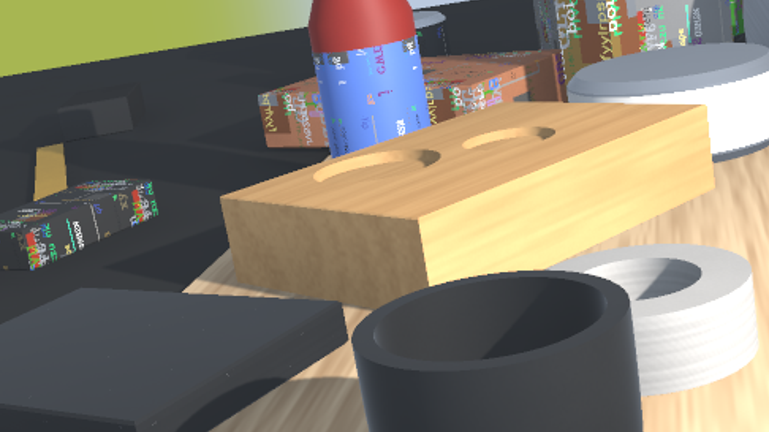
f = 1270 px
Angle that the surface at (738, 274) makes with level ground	1 degree
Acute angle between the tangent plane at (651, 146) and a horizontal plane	90 degrees
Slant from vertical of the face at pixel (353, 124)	0 degrees
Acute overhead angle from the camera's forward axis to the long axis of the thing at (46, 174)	12 degrees
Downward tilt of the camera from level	14 degrees
